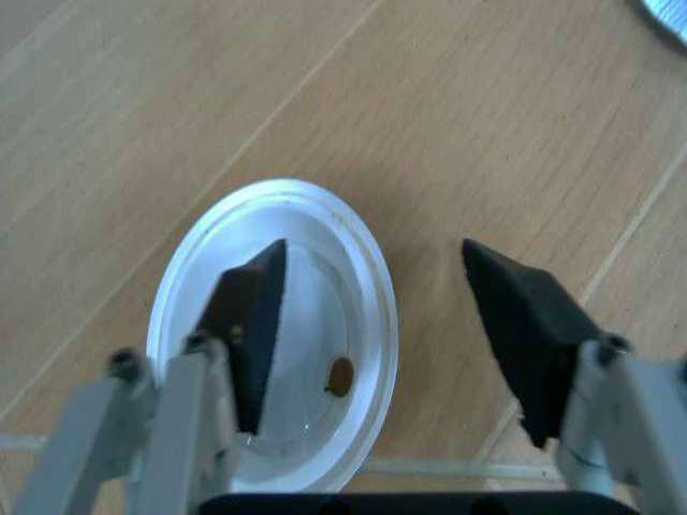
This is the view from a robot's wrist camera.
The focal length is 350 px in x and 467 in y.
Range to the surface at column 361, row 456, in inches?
Roughly 4.5 inches from the viewpoint.
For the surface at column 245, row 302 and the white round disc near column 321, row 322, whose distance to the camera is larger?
The white round disc near column 321, row 322.
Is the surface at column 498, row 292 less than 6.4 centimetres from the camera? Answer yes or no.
No.
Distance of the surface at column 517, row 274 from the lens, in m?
The surface at column 517, row 274 sits about 0.090 metres away.
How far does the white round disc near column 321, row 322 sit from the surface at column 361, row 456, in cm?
Estimated: 3.8 centimetres.
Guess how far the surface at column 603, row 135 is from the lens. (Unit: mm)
Approximately 143 millimetres.
